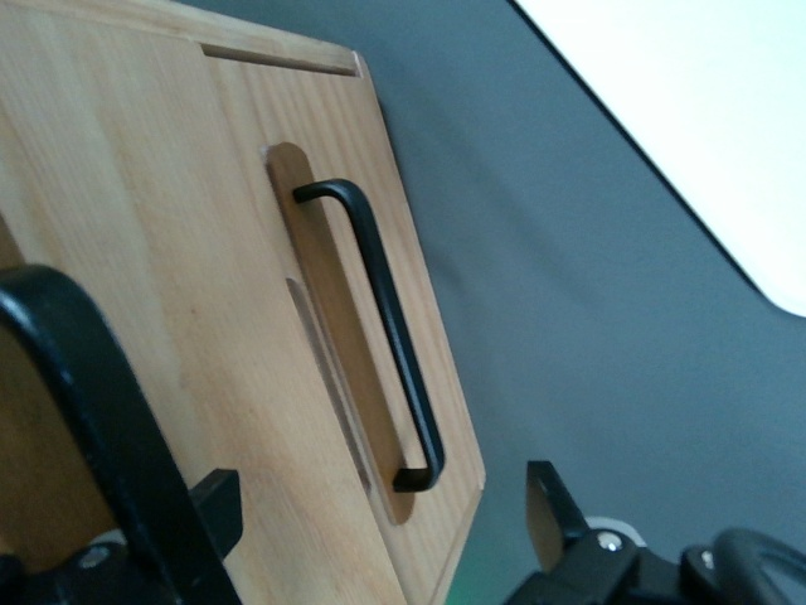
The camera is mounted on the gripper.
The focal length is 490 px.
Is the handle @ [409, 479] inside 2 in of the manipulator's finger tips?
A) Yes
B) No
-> B
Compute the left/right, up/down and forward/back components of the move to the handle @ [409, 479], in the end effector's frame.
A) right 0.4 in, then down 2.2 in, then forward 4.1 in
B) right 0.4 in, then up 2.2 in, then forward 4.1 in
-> A
